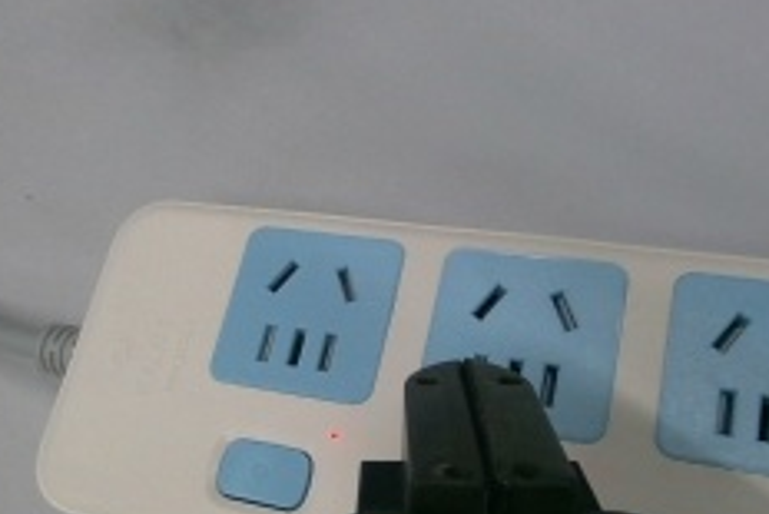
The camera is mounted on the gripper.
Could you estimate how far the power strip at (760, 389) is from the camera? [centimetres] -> 11.9
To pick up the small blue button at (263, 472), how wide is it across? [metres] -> 0.010
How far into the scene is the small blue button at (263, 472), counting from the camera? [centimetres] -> 13.3
